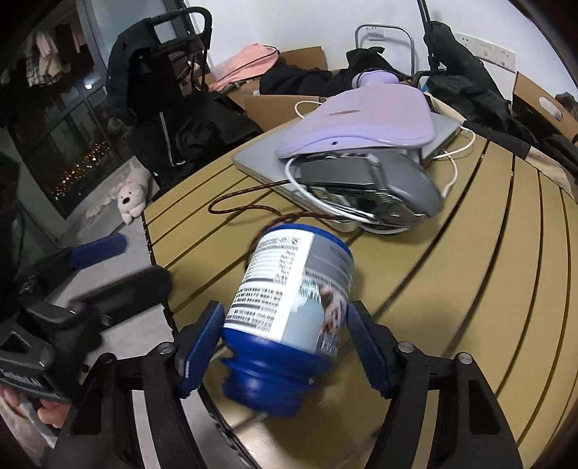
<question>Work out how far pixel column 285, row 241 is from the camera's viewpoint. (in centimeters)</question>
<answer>It's about 11.4 cm away.</answer>
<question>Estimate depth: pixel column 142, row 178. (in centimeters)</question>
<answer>The depth is 141.3 cm.</answer>
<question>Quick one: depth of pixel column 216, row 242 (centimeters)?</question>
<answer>21.5 cm, roughly.</answer>
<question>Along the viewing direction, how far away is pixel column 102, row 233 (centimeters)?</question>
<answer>135.3 cm, roughly.</answer>
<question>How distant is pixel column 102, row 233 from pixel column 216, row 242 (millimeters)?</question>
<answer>Somewhere around 1821 mm.</answer>
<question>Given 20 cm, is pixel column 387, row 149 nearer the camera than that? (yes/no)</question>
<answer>yes</answer>
